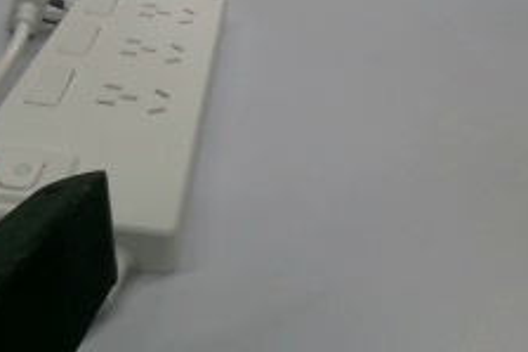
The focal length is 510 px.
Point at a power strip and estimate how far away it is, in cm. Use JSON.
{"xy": [102, 109], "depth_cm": 23.0}
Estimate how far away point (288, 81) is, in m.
0.32
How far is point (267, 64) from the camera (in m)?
0.33
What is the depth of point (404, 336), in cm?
20.0
